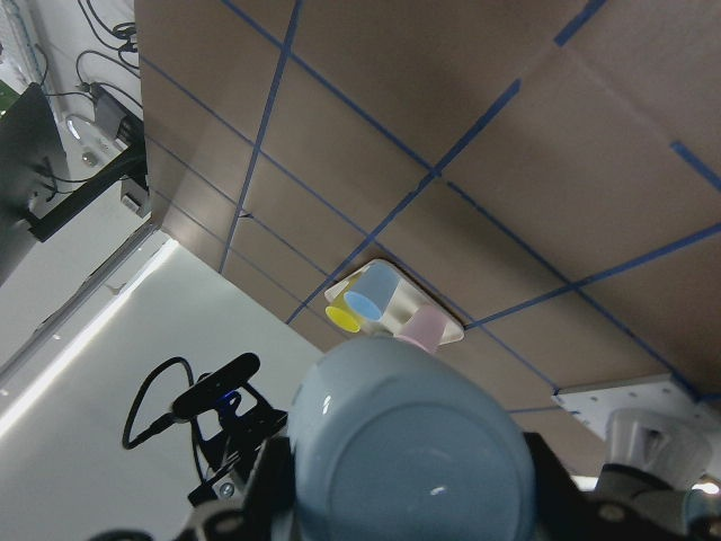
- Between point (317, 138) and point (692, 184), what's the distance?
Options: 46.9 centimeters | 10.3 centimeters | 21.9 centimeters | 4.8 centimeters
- 46.9 centimeters
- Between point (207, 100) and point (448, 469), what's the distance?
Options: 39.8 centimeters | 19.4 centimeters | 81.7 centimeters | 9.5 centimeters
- 81.7 centimeters
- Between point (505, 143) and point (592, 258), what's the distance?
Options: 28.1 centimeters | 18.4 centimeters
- 18.4 centimeters
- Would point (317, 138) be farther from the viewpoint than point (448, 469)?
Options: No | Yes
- Yes
